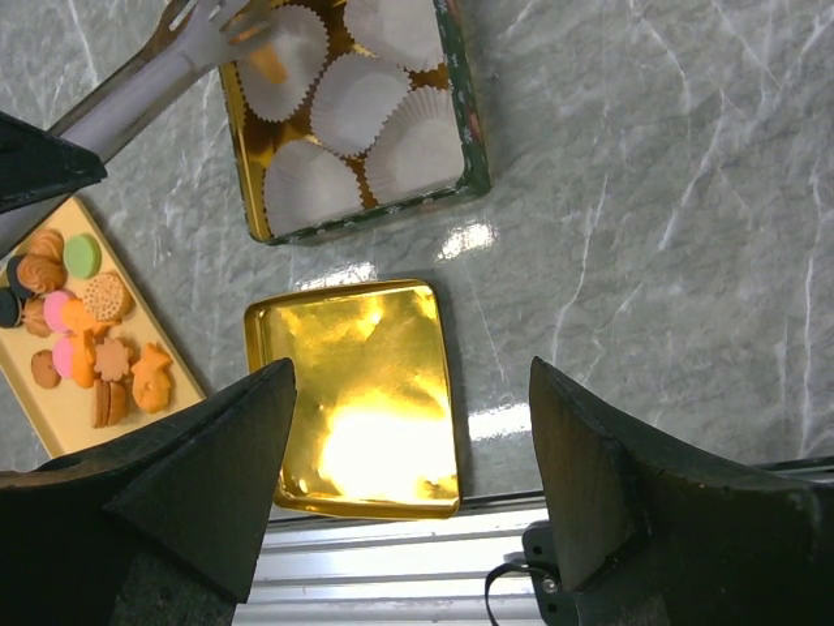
**Question:** Tell me the sideways offset of the gold lid at (352, 404) relative to the end effector. Tell me briefly.
**Answer:** Best guess: 55 mm left.

**Question:** How far is the gold lid at (352, 404) from where the picture was taken? Tell me briefly.
**Answer:** 405 mm or so.

